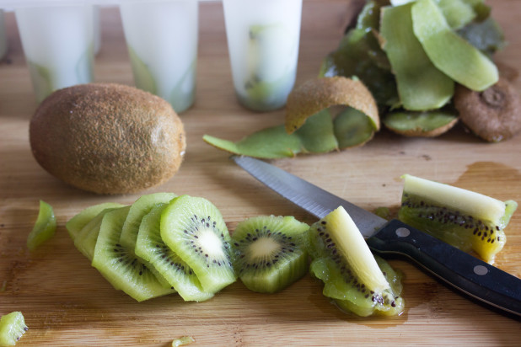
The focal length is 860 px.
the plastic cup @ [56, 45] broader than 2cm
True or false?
true
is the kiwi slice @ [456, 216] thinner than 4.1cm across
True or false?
true
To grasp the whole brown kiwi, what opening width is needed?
4.7cm
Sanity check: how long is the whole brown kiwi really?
6.7cm
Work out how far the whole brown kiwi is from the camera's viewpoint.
36.4cm
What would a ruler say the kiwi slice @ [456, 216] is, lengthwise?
4.6cm
